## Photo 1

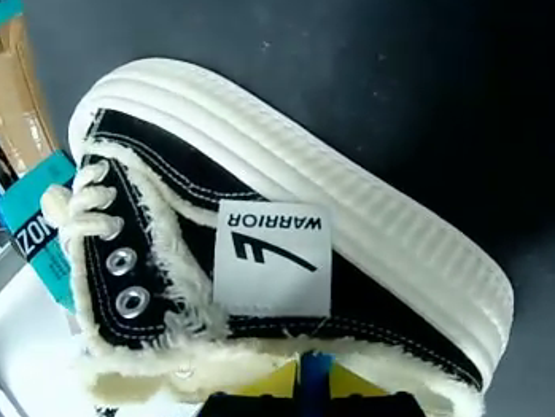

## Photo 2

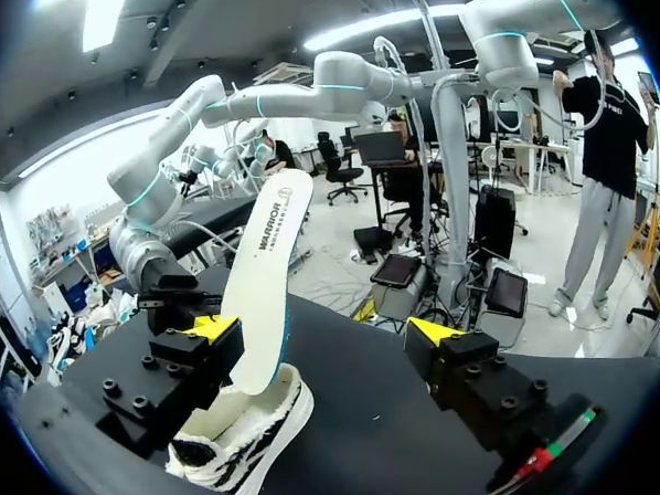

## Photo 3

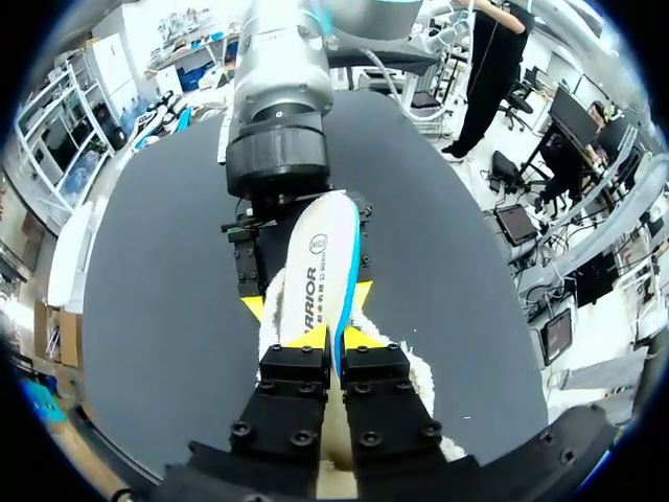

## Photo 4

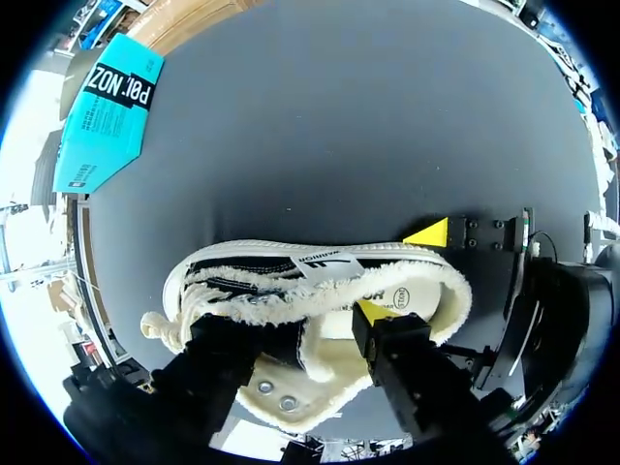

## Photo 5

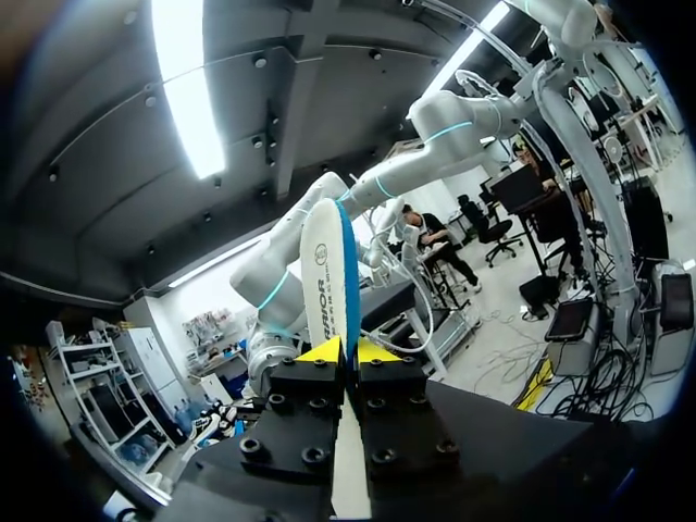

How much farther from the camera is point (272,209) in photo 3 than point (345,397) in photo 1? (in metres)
0.105
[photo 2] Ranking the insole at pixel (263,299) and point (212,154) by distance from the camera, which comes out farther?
point (212,154)
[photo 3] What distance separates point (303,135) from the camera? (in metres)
0.107
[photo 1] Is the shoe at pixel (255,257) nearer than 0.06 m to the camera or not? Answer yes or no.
No
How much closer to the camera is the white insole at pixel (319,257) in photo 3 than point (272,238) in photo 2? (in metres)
0.111
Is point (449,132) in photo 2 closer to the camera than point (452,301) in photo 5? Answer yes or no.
Yes
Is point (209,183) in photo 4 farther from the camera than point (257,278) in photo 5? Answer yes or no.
No
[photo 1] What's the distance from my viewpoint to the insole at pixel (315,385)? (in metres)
0.087
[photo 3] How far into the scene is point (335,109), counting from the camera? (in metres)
0.380
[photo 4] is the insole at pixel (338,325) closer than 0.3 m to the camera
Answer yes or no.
Yes
